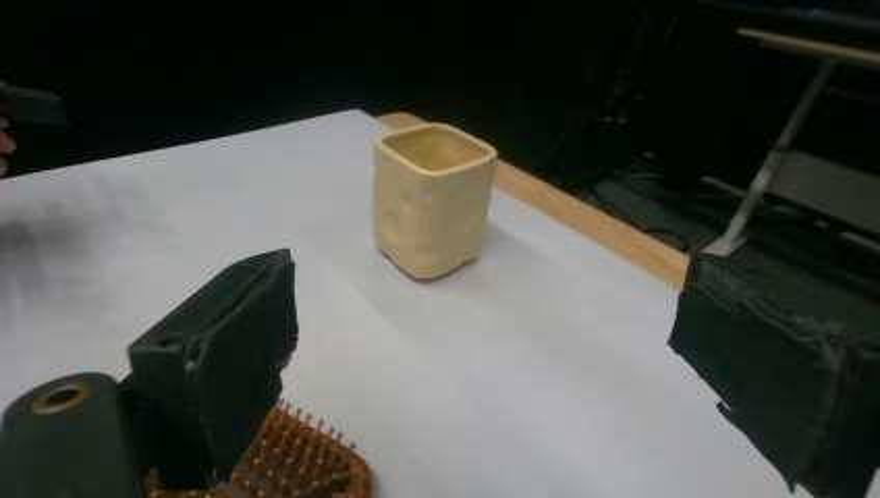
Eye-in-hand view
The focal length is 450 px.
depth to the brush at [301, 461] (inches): 10
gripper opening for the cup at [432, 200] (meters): 0.10
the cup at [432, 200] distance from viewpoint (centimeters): 35
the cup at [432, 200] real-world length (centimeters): 14
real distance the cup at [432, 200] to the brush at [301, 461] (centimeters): 20
